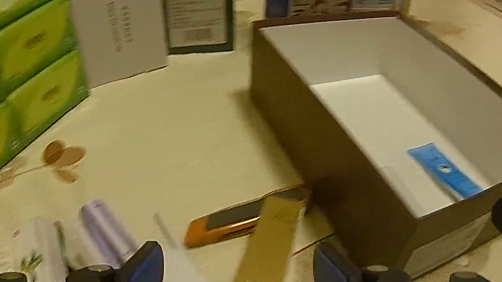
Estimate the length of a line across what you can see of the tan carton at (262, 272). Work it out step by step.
Real size ≈ 3.8 cm
Opposite edges: (238, 265), (285, 280)
Size in pixels = √((285 − 238)² + (280 − 265)²) = 49 px
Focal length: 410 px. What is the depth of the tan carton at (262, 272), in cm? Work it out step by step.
Depth = focal length × real size / size in pixels = 410 × 3.8 / 49 = 31.8 cm
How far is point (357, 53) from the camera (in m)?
0.59
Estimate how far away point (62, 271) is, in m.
0.32
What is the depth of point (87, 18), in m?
0.52
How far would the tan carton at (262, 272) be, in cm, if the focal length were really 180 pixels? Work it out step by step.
Depth = focal length × real size / size in pixels = 180 × 3.8 / 49 = 14.0 cm
